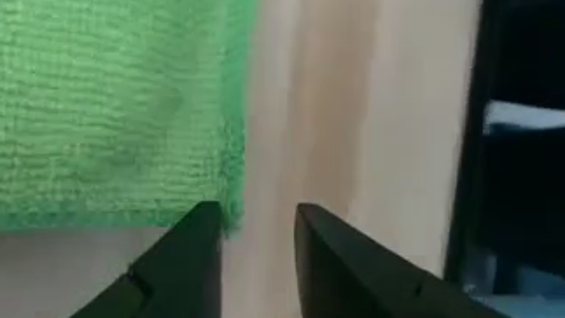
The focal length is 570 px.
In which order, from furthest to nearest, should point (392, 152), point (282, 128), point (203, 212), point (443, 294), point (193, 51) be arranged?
point (392, 152)
point (282, 128)
point (193, 51)
point (203, 212)
point (443, 294)

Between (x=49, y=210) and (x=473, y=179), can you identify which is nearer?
(x=49, y=210)

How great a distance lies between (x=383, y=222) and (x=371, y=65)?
0.051 metres

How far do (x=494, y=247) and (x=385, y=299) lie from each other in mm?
185

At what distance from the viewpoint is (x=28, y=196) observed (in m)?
0.097

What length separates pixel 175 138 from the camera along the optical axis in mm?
121

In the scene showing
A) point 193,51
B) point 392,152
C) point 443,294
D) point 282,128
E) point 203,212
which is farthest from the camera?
point 392,152

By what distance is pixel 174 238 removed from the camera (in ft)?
0.285

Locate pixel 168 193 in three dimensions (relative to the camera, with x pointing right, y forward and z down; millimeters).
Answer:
(-25, 122, 7)

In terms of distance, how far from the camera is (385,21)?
177 millimetres

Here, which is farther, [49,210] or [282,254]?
[282,254]

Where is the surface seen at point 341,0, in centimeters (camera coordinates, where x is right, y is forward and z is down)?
(1.6, 16.0, -4.5)

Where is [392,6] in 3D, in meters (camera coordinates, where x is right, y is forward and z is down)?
(0.033, 0.179, -0.047)

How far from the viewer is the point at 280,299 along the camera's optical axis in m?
0.157

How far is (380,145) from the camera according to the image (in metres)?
0.182

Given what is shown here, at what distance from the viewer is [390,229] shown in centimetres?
19.3

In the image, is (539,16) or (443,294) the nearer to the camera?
(443,294)

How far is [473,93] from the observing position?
223mm

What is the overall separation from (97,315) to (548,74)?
0.707ft

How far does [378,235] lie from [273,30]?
3.15 inches

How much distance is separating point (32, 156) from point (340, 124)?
0.093 m

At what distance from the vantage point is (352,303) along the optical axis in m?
0.075

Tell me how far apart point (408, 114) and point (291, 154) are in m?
0.057
